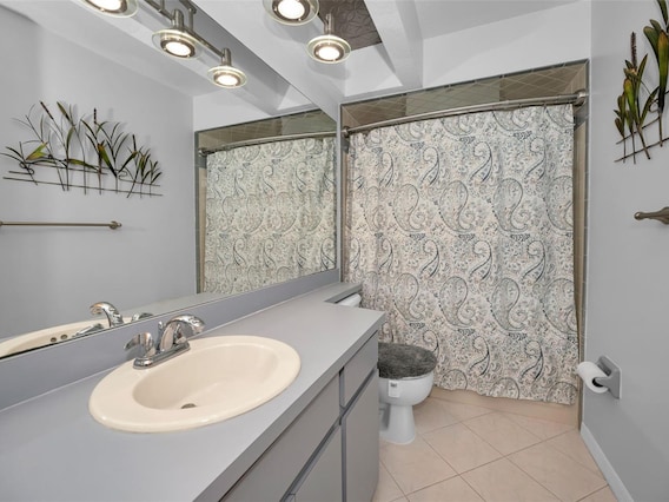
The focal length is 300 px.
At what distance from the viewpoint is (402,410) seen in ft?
5.85

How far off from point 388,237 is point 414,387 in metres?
1.00

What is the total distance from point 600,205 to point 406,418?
1.60 metres

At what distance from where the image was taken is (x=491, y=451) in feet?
5.53

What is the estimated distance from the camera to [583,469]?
5.06 ft

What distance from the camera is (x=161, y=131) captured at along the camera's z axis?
3.34 ft

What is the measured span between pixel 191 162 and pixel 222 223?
27cm

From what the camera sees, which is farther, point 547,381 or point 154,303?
point 547,381

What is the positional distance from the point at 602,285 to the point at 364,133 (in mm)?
1756

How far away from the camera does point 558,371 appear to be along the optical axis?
71.5 inches

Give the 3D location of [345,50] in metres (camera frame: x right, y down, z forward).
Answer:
(0.06, -0.99, 1.48)

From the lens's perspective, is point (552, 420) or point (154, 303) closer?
point (154, 303)

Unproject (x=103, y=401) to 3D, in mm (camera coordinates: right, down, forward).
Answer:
(-492, 320, 653)

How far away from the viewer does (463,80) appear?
198 cm

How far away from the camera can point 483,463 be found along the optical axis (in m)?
1.60

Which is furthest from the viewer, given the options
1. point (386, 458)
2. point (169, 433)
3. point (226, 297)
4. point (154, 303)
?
point (386, 458)

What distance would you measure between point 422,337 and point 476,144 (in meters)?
1.34

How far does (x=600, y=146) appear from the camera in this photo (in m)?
1.60

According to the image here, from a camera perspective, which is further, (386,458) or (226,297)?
(386,458)

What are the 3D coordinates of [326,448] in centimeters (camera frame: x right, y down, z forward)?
(-2, 58, 89)

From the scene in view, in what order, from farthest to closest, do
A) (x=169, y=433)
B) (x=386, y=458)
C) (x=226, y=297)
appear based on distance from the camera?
(x=386, y=458) → (x=226, y=297) → (x=169, y=433)

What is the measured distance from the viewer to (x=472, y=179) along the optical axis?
6.36ft

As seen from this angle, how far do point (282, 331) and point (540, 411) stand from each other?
1.87 meters
